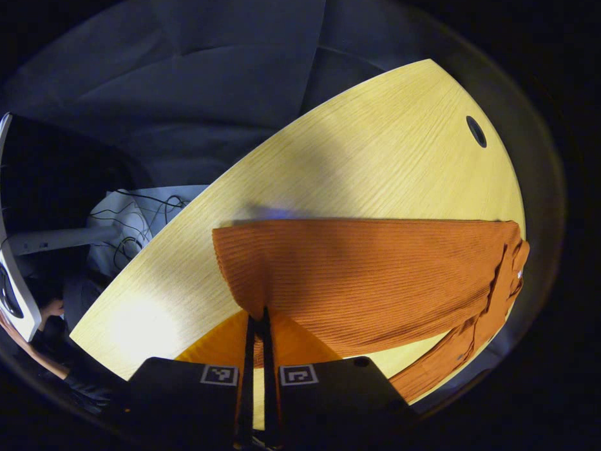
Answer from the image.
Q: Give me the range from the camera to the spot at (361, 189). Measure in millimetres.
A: 141 millimeters.
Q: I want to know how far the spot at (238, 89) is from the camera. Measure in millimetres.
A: 368 millimeters.
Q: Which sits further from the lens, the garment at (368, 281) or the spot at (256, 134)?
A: The spot at (256, 134).
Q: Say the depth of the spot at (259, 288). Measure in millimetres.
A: 125 millimeters.
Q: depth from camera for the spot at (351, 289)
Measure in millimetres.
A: 141 millimeters.
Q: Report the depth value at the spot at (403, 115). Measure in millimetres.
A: 146 millimeters.
